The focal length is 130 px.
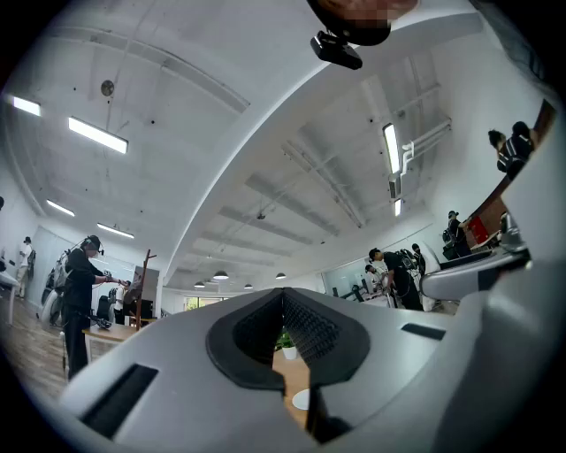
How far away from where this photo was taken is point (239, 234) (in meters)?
5.04

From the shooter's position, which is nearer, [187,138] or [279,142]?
[279,142]

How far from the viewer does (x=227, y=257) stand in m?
6.22

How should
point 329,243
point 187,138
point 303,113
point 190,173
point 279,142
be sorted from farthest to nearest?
point 329,243 > point 190,173 > point 187,138 > point 279,142 > point 303,113

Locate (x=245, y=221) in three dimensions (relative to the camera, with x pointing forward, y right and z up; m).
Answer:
(4.264, -1.192, 0.100)

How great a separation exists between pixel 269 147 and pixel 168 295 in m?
8.52

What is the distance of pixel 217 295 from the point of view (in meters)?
6.66

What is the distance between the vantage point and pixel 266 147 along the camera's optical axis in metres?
0.89

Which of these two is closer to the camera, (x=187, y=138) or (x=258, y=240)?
(x=187, y=138)

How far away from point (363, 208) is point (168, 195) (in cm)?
616.8

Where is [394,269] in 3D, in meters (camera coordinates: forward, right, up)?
(1.872, 1.982, -0.787)

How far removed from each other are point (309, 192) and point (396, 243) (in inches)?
172.21

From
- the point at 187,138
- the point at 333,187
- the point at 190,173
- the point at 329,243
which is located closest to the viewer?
the point at 187,138

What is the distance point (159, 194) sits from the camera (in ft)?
8.93

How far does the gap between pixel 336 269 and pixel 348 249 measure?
1.32 metres

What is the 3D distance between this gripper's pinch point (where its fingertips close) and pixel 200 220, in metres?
1.72

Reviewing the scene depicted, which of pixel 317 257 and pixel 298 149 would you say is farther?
pixel 317 257

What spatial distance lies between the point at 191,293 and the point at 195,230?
689.1 centimetres

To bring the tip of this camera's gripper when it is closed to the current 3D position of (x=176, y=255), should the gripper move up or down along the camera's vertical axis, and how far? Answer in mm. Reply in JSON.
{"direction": "down", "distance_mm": 578}

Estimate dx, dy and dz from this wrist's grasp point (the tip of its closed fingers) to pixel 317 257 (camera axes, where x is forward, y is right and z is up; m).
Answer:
(6.740, 1.902, -1.716)

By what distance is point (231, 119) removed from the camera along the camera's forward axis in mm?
1817

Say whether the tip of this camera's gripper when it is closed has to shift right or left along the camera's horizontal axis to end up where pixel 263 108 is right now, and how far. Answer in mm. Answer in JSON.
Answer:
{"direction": "left", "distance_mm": 221}

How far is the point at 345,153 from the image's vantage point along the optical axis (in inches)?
97.61

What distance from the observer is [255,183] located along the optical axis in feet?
9.88

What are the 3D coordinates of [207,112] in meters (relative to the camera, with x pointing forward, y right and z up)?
(1.627, -1.214, 1.827)

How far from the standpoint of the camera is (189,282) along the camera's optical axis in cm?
629.3

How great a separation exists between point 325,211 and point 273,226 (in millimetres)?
1976
